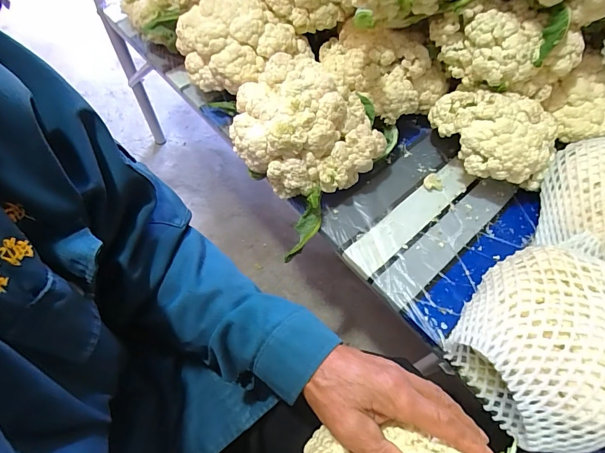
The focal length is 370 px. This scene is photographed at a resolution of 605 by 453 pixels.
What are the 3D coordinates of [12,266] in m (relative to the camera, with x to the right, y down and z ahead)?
(-0.160, 0.022, 0.212)

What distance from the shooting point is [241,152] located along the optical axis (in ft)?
1.710

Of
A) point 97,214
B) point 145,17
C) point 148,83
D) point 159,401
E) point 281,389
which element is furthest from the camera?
point 148,83

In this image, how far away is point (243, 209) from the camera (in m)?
0.991

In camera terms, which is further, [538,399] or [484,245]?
[484,245]

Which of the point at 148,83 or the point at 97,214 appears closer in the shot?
the point at 97,214

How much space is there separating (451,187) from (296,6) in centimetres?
35.0

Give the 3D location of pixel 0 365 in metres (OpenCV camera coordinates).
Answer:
(-0.143, 0.066, 0.182)

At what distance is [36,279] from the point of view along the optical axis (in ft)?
0.727

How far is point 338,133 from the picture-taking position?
48.5cm

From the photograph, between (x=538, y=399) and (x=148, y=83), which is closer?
(x=538, y=399)

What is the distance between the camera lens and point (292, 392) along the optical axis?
303mm

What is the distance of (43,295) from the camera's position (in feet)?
0.730

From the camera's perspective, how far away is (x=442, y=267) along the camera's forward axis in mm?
496

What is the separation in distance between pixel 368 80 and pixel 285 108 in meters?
0.144

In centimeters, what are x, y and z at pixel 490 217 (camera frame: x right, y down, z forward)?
(27.3, -1.3, 53.5)

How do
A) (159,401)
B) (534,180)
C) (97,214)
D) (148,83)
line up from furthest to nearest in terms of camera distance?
(148,83) > (534,180) > (159,401) > (97,214)

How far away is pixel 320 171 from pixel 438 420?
315mm

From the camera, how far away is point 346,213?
20.91 inches

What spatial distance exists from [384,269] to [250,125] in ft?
0.855

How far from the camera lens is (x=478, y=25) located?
0.460 metres

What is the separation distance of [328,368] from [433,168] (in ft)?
1.275

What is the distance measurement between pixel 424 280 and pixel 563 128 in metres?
0.307
